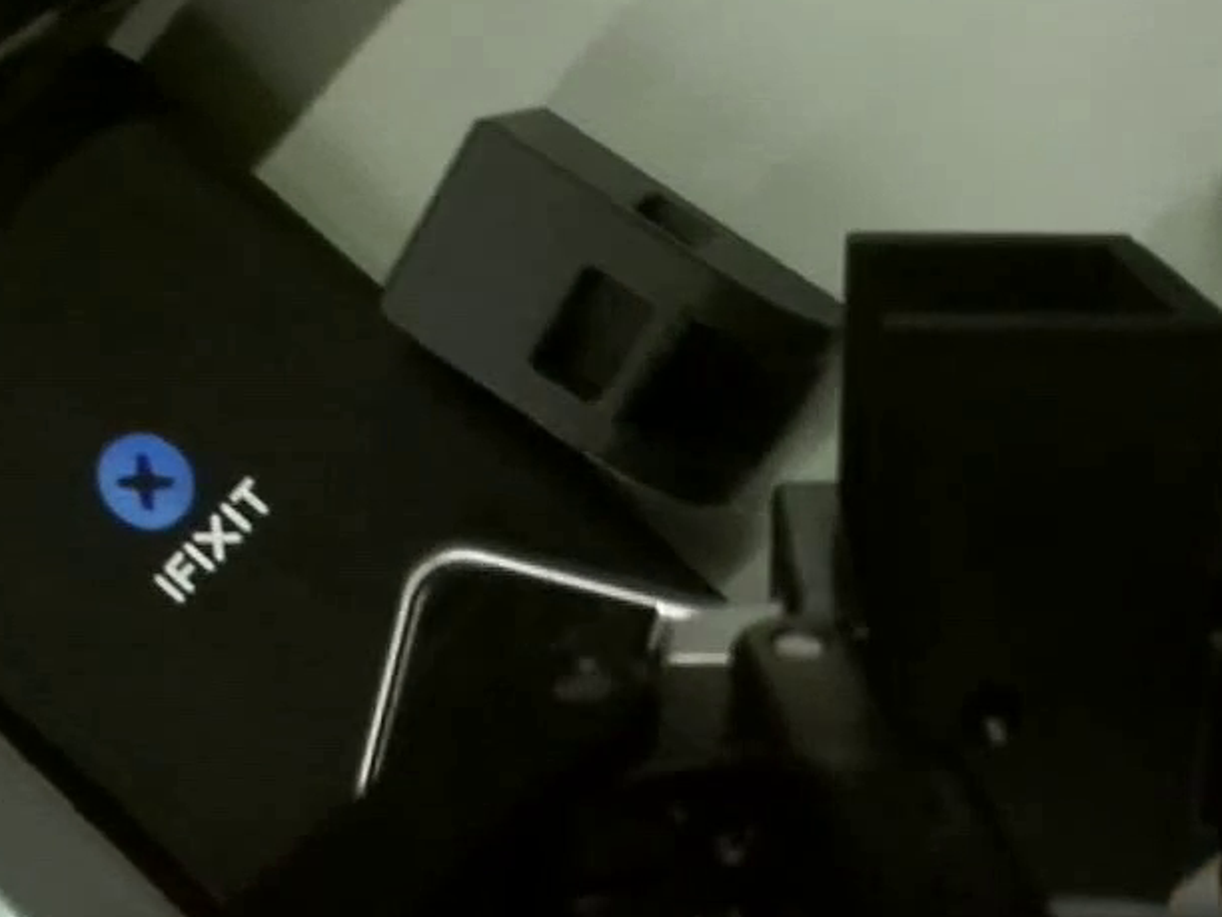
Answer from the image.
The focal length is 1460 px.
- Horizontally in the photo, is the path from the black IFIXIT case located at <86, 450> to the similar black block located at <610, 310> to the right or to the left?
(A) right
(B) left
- A
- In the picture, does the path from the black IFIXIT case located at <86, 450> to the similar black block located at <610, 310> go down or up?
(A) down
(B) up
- B
